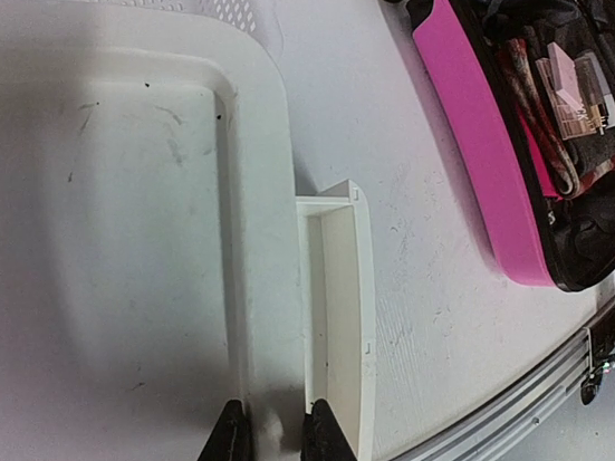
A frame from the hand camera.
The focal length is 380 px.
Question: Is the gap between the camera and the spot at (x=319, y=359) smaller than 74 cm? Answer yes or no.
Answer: Yes.

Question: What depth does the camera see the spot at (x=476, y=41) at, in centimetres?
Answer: 33.3 cm.

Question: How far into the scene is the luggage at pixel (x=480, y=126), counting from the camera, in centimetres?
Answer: 37.8 cm.

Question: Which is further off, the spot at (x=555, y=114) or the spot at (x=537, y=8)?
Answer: The spot at (x=537, y=8).

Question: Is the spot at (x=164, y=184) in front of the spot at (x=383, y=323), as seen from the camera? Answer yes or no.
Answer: Yes.

